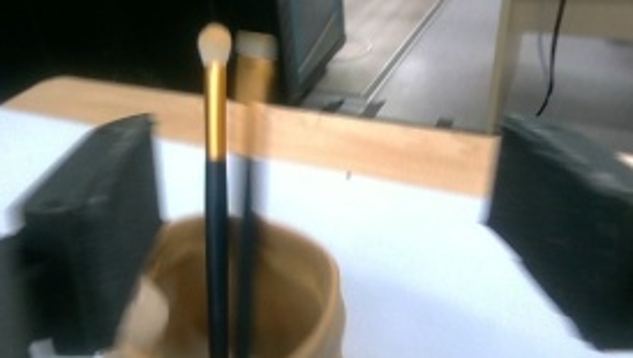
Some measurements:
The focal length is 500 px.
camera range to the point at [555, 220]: 8.5 cm
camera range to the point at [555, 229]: 8.5 cm
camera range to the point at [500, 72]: 145.3 cm
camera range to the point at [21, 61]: 120.2 cm
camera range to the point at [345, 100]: 181.8 cm
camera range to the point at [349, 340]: 22.6 cm
